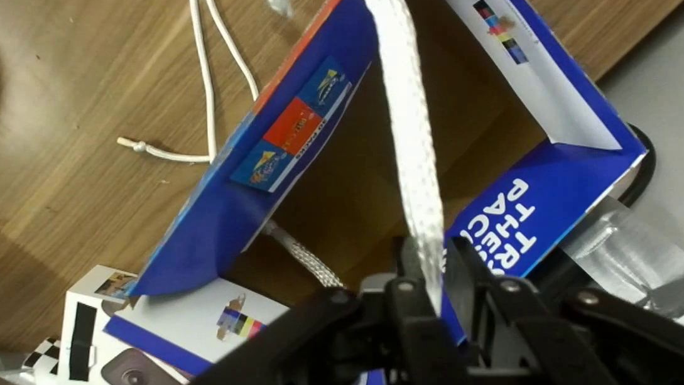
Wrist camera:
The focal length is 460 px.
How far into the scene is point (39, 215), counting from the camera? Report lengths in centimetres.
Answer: about 47 cm
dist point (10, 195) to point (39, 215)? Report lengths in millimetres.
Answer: about 32 mm
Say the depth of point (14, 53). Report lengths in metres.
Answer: about 0.42 m
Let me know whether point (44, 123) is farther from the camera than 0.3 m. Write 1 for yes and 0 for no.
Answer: 1
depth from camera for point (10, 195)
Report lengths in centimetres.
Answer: about 46 cm
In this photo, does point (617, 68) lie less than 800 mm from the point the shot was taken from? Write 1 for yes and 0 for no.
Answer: 1
